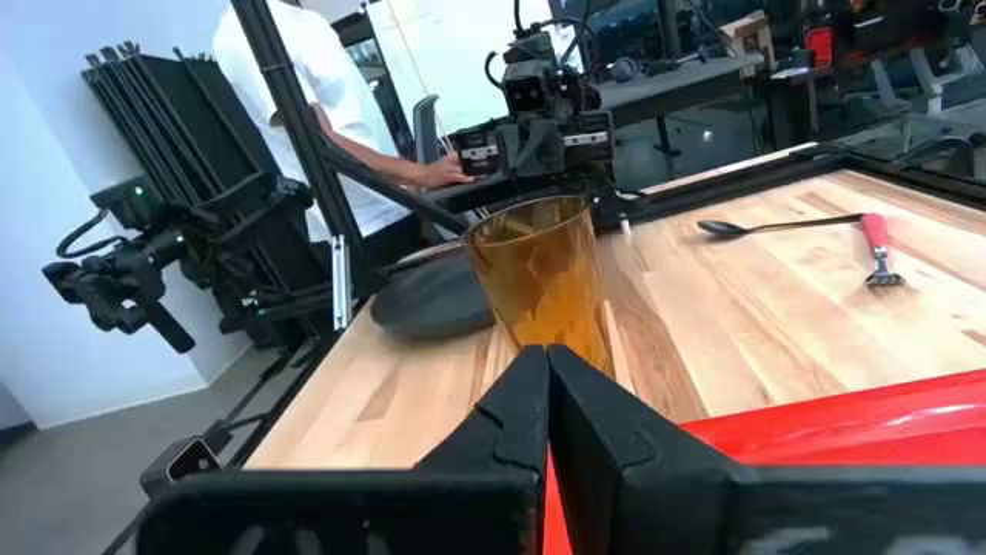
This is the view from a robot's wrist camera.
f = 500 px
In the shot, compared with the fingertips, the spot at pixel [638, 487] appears lower.
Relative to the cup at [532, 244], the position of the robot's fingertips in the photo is lower.
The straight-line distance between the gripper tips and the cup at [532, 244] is 8 inches.
